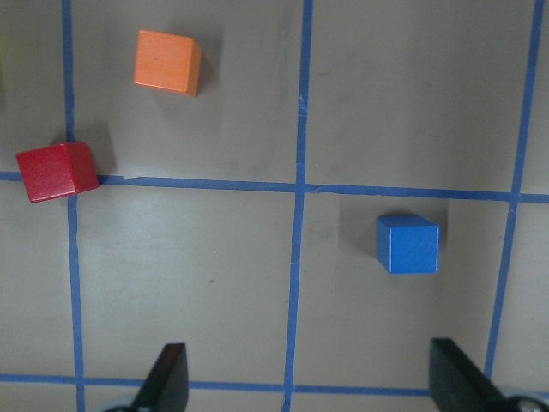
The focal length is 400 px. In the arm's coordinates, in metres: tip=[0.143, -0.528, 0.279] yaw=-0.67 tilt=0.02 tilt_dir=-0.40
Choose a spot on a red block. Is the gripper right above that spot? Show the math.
Red block: pixel (57, 171)
Where the gripper would land: (284, 231)
Gap right in the image ≈ -0.212 m
Gap up in the image ≈ 0.073 m
Image right, in the arm's axes = (cos(yaw), sin(yaw)) = (cos(-0.67), sin(-0.67)) = (0.784, -0.621)
Image up, in the arm's axes = (-sin(yaw), cos(yaw)) = (0.621, 0.784)
Move = gap right · image right + gap up · image up = -0.212 · (0.784, -0.621) + 0.073 · (0.621, 0.784) = (-0.121, 0.189) m
Target = tip + move = (0.143, -0.528) + (-0.121, 0.189) = (0.022, -0.339) m
Distance to move = √((-0.121)² + 0.189²) = 0.224 m
Lined up (within 0.02 m)? 0.224 ≥ 0.02, so no
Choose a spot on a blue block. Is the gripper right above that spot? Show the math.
Blue block: pixel (407, 238)
Where the gripper would land: (284, 231)
Gap right in the image ≈ 0.119 m
Gap up in the image ≈ -0.001 m
Image right, in the arm's axes = (cos(yaw), sin(yaw)) = (cos(-0.67), sin(-0.67)) = (0.784, -0.621)
Image up, in the arm's axes = (-sin(yaw), cos(yaw)) = (0.621, 0.784)
Move = gap right · image right + gap up · image up = 0.119 · (0.784, -0.621) + (-0.001) · (0.621, 0.784) = (0.093, -0.075) m
Target = tip + move = (0.143, -0.528) + (0.093, -0.075) = (0.236, -0.603) m
Distance to move = √(0.093² + (-0.075)²) = 0.119 m
Lined up (within 0.02 m)? 0.119 ≥ 0.02, so no
